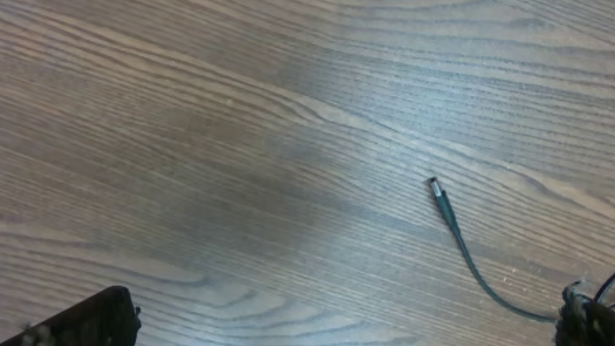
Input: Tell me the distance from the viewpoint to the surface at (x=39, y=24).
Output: Approximately 35.5 cm.
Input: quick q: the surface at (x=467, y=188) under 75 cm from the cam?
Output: Yes.
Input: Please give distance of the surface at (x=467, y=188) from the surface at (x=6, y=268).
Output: Approximately 37.3 cm.
